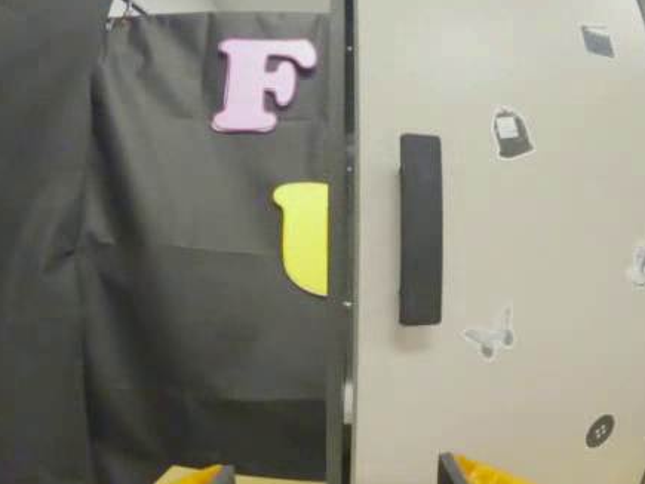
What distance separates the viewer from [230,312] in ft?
3.583

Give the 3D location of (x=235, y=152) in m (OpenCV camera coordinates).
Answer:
(-0.233, -0.269, 1.222)

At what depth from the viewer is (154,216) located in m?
1.118

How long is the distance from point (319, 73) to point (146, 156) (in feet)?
1.857

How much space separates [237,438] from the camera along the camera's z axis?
1.052 meters

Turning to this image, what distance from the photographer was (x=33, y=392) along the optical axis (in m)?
0.884

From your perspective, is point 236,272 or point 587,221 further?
point 236,272

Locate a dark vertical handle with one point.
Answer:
(420, 229)

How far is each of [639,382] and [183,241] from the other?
3.279ft

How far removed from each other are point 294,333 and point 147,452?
1.729ft

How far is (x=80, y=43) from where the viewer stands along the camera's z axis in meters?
1.106

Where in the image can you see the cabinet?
[507,226]

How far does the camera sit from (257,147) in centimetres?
123.2

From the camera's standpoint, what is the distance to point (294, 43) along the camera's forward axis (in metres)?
1.304

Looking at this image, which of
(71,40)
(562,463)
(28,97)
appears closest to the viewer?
(562,463)

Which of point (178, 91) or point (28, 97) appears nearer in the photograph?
point (28, 97)

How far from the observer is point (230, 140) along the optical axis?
123.2 cm

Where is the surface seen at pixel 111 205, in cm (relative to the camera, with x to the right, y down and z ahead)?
(-54.3, -10.1, 113.3)

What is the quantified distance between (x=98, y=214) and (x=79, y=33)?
59.5cm
